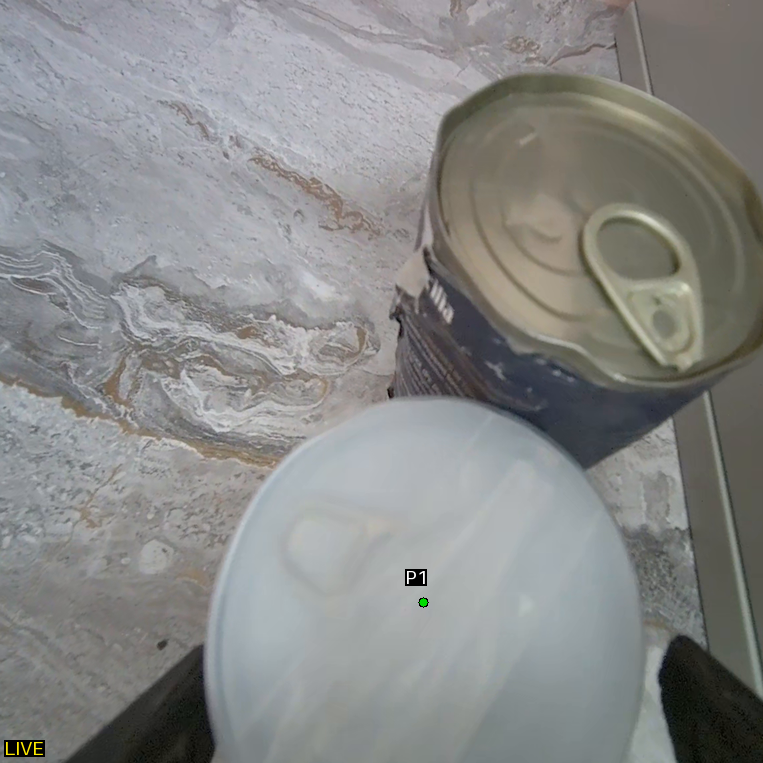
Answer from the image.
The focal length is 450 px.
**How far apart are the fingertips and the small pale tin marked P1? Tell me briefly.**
Estimated at 1.1 inches.

